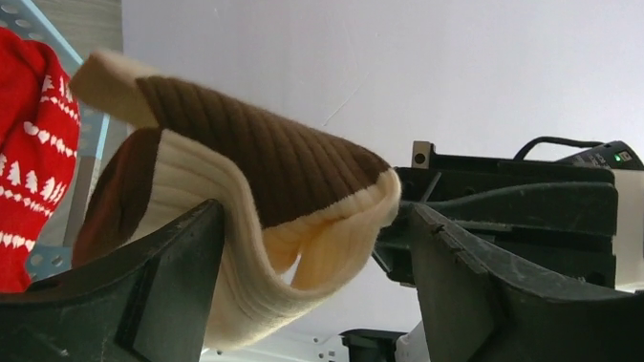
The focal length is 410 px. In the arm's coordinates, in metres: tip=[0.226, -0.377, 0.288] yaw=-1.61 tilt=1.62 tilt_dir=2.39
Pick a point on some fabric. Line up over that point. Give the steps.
Fabric: pixel (305, 189)
Where the gripper would land: (314, 208)
Error right in the picture ~ 0.010 m (as if seen from straight overhead; perspective puts the point's pixel left of the landing spot)
Error up in the picture ~ -0.009 m (as if seen from straight overhead; perspective puts the point's pixel above the landing spot)
Picture right, in the arm's axes = (cos(yaw), sin(yaw)) = (cos(-1.61), sin(-1.61)) = (-0.039, -0.999)
Picture up, in the arm's axes = (-sin(yaw), cos(yaw)) = (0.999, -0.039)
Move = error right * picture right + error up * picture up = 0.010 * (-0.039, -0.999) + (-0.009) * (0.999, -0.039) = (-0.009, -0.010) m
Goal = tip + move = (0.226, -0.377) + (-0.009, -0.010) = (0.217, -0.387) m
Distance to move = sqrt((-0.009)**2 + (-0.010)**2) = 0.013 m
Lined up already (within 0.02 m)? 0.013 < 0.02, so yes
